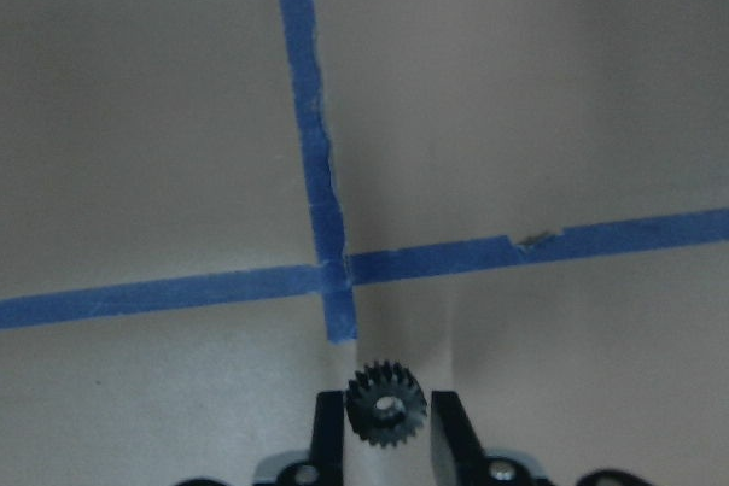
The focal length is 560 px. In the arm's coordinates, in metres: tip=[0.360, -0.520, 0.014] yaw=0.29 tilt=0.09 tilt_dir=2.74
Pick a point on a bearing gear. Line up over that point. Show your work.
Bearing gear: pixel (384, 398)
Where the gripper would land: (386, 424)
Error right in the picture ≈ 0.000 m
Error up in the picture ≈ 0.002 m
Picture right, in the arm's axes = (cos(yaw), sin(yaw)) = (cos(0.29), sin(0.29)) = (0.958, 0.286)
Picture up, in the arm's axes = (-sin(yaw), cos(yaw)) = (-0.286, 0.958)
Move = error right * picture right + error up * picture up = 0.000 * (0.958, 0.286) + 0.002 * (-0.286, 0.958) = (-0.001, 0.002) m
Goal = tip + move = (0.360, -0.520) + (-0.001, 0.002) = (0.359, -0.518) m
Length of the move = sqrt((-0.001)^2 + 0.002^2) = 0.002 m
Lined up already (within 0.02 m)? 0.002 < 0.02, so yes
